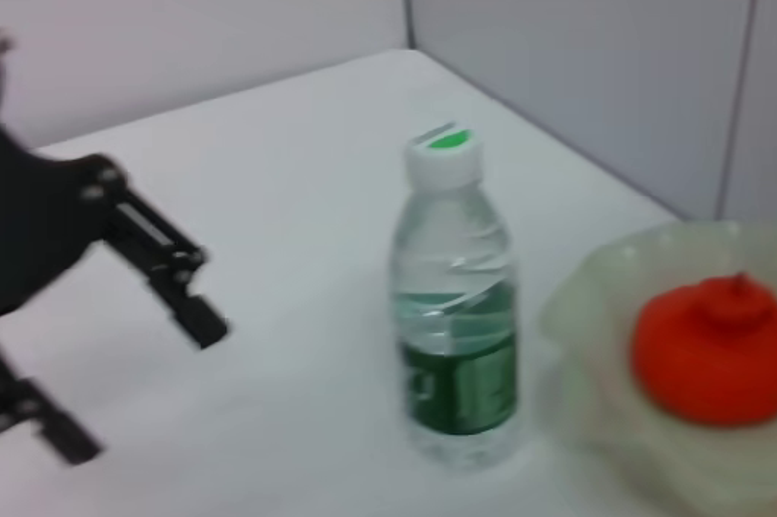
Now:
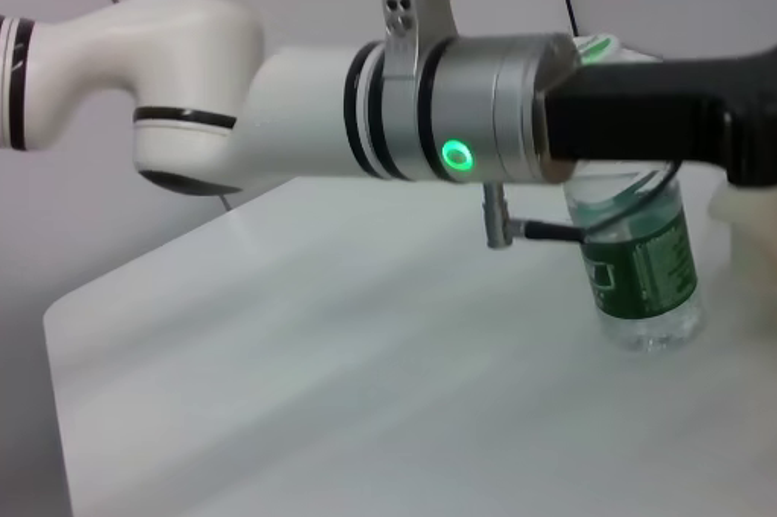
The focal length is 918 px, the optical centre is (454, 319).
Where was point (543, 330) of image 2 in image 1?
[340, 416]
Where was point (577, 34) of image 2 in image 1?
[413, 44]
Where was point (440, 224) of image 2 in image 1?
[237, 249]
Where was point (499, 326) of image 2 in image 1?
[290, 400]
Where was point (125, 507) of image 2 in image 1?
out of view
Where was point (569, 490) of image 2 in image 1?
out of view
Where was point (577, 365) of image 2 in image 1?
[373, 470]
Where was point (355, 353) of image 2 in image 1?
[107, 406]
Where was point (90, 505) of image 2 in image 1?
out of view
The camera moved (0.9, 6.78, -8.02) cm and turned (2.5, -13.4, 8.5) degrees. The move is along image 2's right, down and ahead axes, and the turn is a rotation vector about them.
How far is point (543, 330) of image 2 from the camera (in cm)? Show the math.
Same point in image 1: (340, 416)
Lens distortion: small
Without the rotation = (340, 416) rotated by (-2.5, 13.4, -8.5) degrees = (574, 457)
Shift in y = 457 - 330 = 127 px
Pixels from centre = 457 - 319 = 138 px
Depth = (focal length * move down - pixels from centre * move ahead) / shift = (918 * 6.78 - 138 * (-8.02)) / 127 = (6224.04 - (-1106.76)) / 127 = 7330.8 / 127 = 57.7 cm
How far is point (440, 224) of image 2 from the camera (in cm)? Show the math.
Same point in image 1: (237, 249)
Lens distortion: small
Without the rotation = (237, 249) rotated by (-2.5, 13.4, -8.5) degrees = (450, 307)
Shift in y = 307 - 224 = 83 px
Pixels from centre = 307 - 319 = -12 px
Depth = (focal length * move down - pixels from centre * move ahead) / shift = (918 * 6.78 - (-12) * (-8.02)) / 83 = (6224.04 - 96.24) / 83 = 6127.8 / 83 = 73.8 cm
